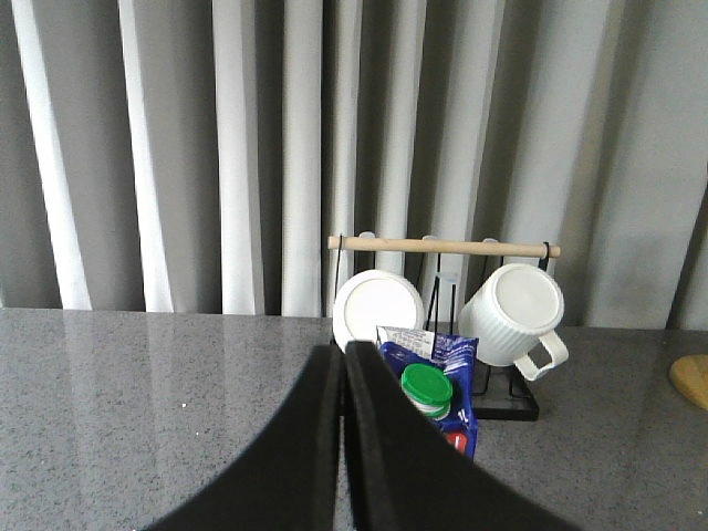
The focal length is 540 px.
> closest to cam between pixel (41, 417) and pixel (333, 229)?
Pixel (41, 417).
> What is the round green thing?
It looks like a cap on the blue and white package.
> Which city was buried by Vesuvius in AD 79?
Pompeii
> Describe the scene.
A dark rack with a light wooden bar stands on a speckled grey countertop, holding white cups, with a blue and white package with a green cap in front of it. Pale grey pleated curtains hang behind the counter. Dark gripper fingers reach in from the bottom of the view, and part of a tan object shows at the right edge.
> how much behind pixel (341, 354) is the point seen at (437, 387)
Measure in cm.
Around 19.7cm, I think.
> Pixel (519, 364) or pixel (410, 424), farther from camera?
Pixel (519, 364) is further.
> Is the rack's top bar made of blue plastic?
No, it looks like light wood.
